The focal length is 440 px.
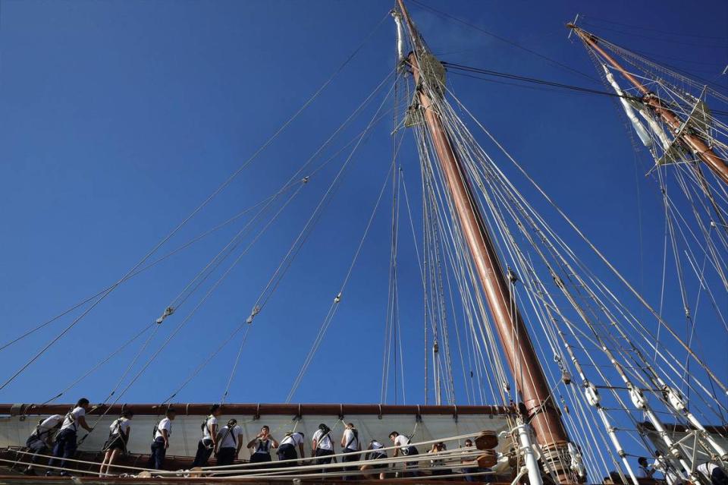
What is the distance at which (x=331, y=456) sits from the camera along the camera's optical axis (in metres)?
4.58

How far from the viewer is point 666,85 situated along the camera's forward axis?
71.2 feet

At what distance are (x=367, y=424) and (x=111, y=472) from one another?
13.2ft

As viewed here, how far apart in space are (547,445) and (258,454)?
431cm

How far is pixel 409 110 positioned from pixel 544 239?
8258 millimetres

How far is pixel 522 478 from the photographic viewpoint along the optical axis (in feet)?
19.3

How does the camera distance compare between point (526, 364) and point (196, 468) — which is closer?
point (196, 468)

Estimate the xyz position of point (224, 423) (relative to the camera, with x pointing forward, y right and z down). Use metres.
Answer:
(7.58, -2.39, 3.12)

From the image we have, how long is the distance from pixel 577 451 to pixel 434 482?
2.20 metres

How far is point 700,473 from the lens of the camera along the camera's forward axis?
6055mm

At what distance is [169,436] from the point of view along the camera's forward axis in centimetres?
714

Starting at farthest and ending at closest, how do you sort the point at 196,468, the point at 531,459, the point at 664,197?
the point at 664,197 > the point at 196,468 > the point at 531,459

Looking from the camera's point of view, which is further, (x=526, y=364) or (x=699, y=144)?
(x=699, y=144)

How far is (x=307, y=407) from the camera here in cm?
775

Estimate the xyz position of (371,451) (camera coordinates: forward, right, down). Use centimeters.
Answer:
(490, 8, 232)

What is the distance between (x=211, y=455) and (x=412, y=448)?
3.32m

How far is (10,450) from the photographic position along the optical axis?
6.44 meters

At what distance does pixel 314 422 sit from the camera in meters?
7.70

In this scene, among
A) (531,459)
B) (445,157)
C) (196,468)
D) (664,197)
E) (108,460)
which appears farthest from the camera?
(664,197)

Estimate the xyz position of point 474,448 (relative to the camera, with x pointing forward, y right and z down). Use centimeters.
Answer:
(497, 124, 232)

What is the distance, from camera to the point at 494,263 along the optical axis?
901 cm

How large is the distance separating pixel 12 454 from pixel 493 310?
8.27 metres

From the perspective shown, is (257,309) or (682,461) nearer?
(682,461)
